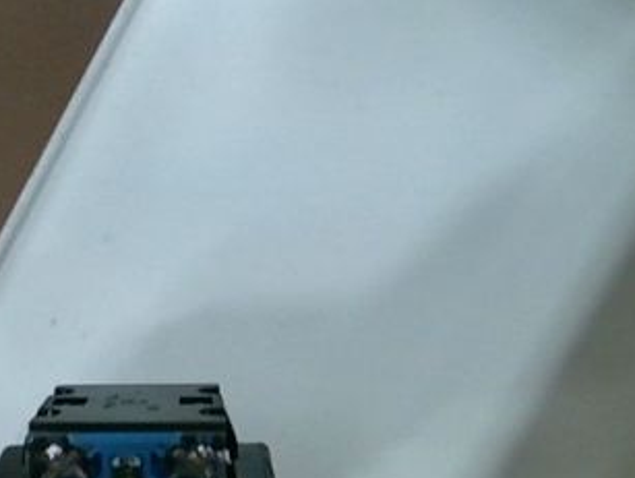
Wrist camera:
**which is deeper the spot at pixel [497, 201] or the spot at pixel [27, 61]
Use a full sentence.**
In terms of distance to the camera, between the spot at pixel [497, 201] and the spot at pixel [27, 61] the larger belongs to the spot at pixel [27, 61].

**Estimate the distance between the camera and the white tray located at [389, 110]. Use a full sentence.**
The white tray located at [389, 110] has a depth from the camera of 297 mm.

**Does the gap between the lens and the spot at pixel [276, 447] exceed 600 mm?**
Nope

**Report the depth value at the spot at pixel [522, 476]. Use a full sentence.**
The scene depth at the spot at pixel [522, 476] is 312 mm.

